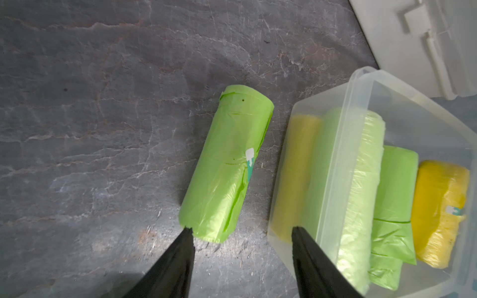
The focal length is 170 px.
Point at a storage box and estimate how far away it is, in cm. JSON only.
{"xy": [423, 128], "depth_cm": 22.1}
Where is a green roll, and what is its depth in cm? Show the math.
Pixel: (211, 207)
Endpoints: (200, 155), (251, 172)
Span in the image = sqrt((251 - 200)^2 + (172 - 155)^2) = 54 px
Real span: about 4.6 cm
Depth = focal length * real span / span in the image = 170 * 4.6 / 54 = 14.5 cm
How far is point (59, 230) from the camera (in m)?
0.13
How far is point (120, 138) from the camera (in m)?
0.14
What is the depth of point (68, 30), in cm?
12.7
